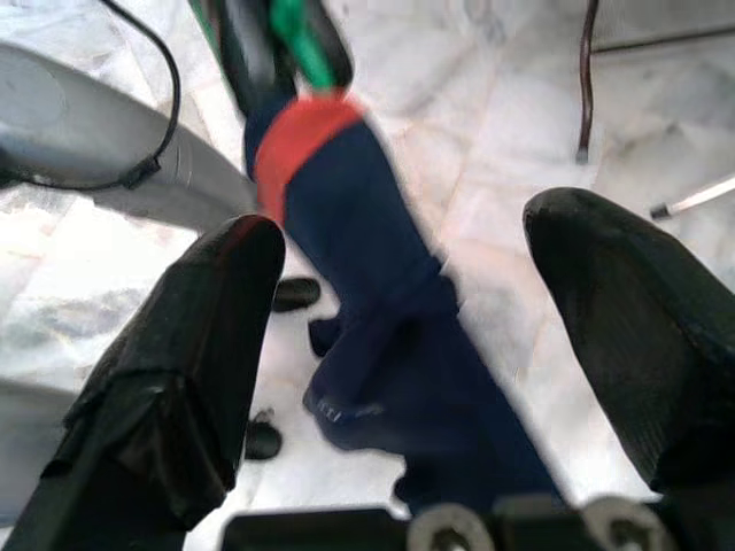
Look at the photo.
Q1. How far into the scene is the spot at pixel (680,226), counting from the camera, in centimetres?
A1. About 94.8 centimetres.

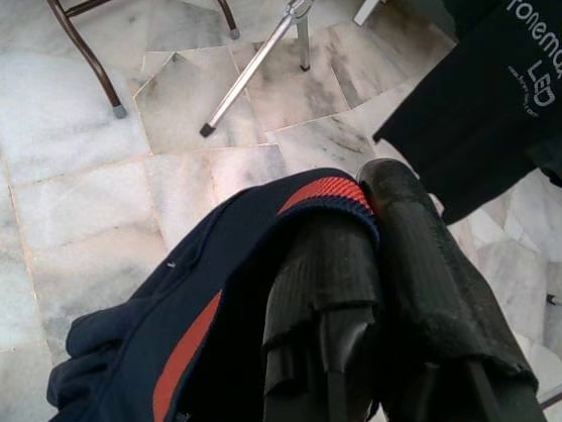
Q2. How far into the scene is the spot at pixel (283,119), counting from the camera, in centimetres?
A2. About 116.1 centimetres.

